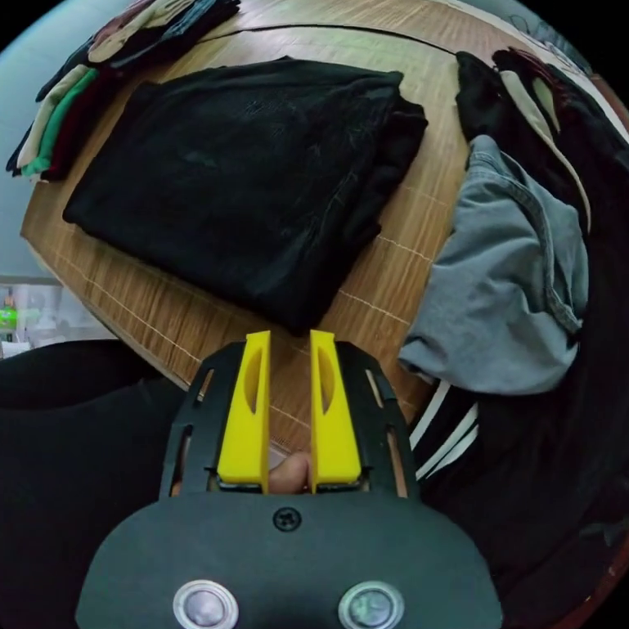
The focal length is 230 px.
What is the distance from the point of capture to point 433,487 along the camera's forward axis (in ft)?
0.466

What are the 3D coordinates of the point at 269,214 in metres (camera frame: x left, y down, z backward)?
(0.034, -0.080, -0.171)

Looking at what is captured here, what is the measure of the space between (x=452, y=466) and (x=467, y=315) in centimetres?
12.0

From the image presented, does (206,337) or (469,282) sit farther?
(206,337)

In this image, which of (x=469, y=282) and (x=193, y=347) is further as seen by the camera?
(x=193, y=347)

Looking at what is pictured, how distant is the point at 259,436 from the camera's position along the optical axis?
0.063 m

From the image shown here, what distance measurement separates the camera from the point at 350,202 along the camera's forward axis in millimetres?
157

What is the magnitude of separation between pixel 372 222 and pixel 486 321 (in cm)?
11.1

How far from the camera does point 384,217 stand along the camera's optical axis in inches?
7.16

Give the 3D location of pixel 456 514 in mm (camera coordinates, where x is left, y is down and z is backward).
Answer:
(-134, 170, -130)

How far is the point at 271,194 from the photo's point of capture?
0.566ft

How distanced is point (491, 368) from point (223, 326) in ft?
0.742

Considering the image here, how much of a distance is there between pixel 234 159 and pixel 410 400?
0.264 metres

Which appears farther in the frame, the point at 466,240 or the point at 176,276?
the point at 176,276

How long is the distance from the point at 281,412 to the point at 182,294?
0.497 feet

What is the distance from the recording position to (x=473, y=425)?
0.144 m

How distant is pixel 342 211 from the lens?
155 millimetres

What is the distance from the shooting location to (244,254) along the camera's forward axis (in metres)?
0.169

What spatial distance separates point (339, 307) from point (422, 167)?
15.7cm

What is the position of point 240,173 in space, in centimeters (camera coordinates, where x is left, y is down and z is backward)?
(6.3, -12.9, -17.9)

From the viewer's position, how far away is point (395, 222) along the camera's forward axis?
180 mm
